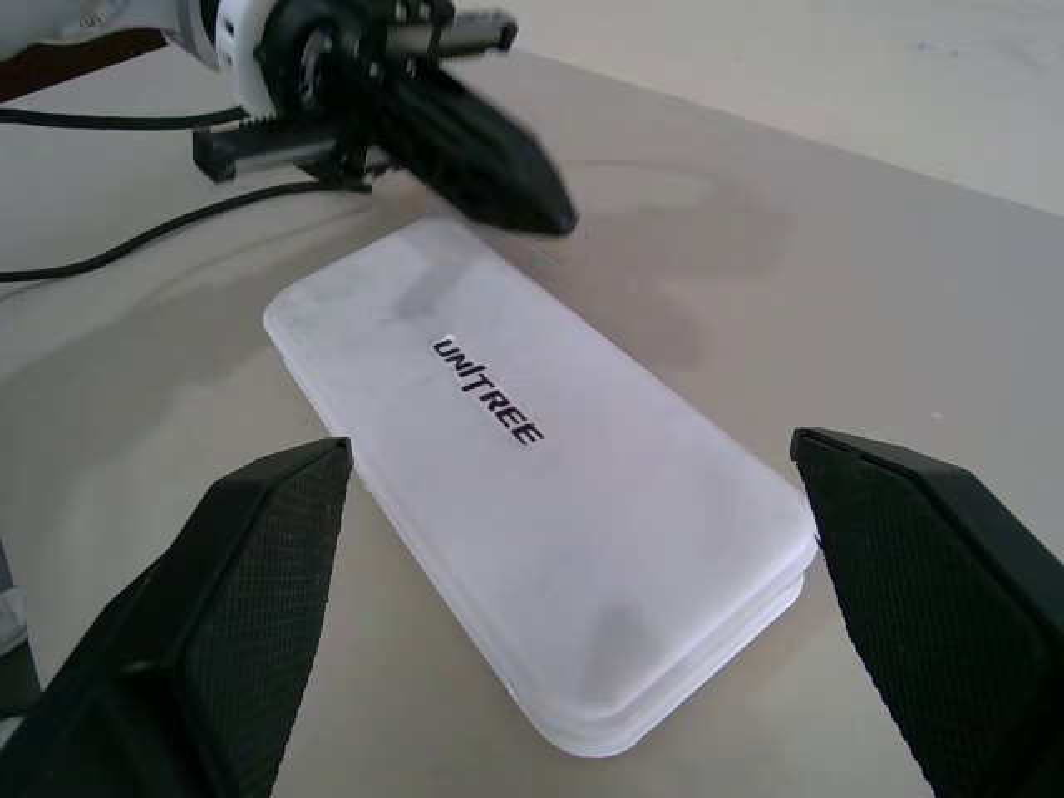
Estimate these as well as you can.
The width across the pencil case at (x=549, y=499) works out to 92 millimeters.
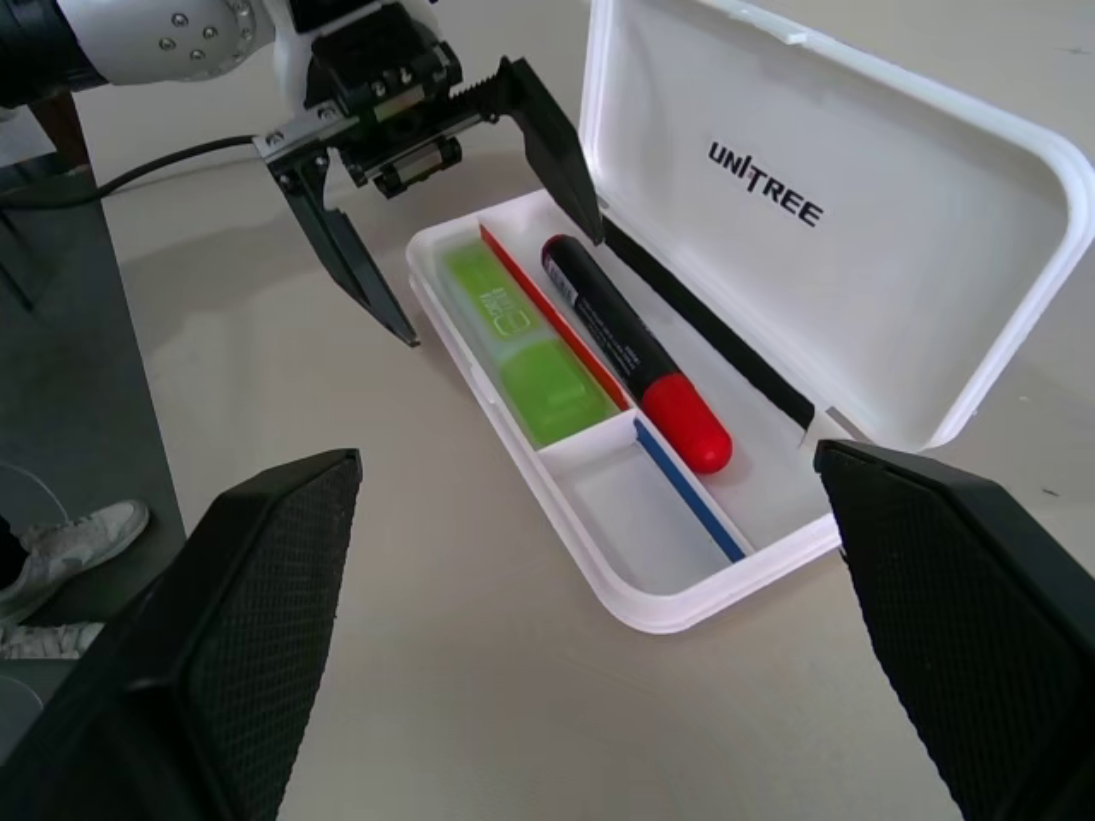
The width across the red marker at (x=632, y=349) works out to 18 millimeters.
